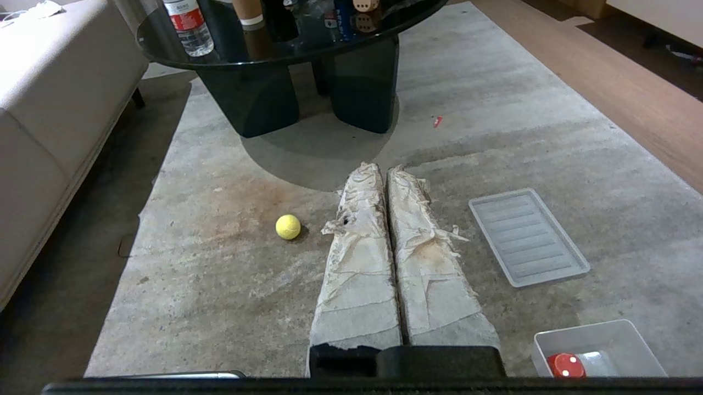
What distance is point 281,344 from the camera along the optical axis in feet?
2.523

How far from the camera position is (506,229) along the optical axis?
89.2 centimetres

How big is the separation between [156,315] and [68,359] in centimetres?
20.2

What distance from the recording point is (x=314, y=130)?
4.292 ft

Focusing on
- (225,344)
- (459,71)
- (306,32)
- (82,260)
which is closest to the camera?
(225,344)

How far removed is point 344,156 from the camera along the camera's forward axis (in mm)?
1184

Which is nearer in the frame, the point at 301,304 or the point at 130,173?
the point at 301,304

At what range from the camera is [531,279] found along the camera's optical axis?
792 millimetres

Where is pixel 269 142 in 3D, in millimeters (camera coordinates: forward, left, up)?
(1296, 301, 207)

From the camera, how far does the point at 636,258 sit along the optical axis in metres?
0.797

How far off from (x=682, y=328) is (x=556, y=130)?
655mm

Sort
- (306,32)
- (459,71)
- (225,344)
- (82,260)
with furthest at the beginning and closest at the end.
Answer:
(459,71)
(82,260)
(306,32)
(225,344)

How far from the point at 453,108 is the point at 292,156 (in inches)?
24.02

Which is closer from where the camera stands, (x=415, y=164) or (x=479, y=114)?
(x=415, y=164)

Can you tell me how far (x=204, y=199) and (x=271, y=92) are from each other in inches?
16.78

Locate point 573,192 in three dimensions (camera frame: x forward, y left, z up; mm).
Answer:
(953, -600, 18)

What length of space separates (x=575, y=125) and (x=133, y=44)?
169.7cm

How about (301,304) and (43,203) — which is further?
(43,203)

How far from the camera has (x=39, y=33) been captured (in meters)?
1.121

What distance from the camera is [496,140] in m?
1.141

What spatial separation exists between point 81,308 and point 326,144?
33.04 inches

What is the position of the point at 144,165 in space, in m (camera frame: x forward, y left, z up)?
(1.302, 0.769, 0.124)

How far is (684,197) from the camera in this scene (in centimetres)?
89.8
